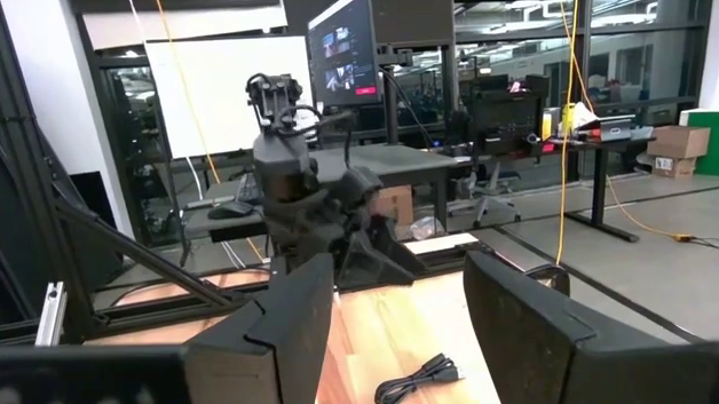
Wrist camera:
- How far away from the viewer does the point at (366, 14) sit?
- Depth: 0.986 m.
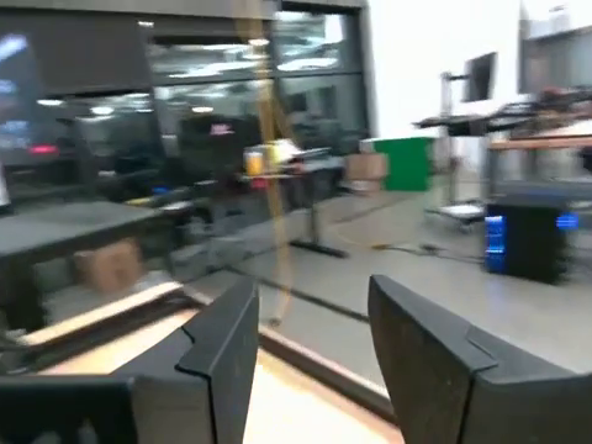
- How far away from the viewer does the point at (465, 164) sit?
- Depth: 4.438 m.
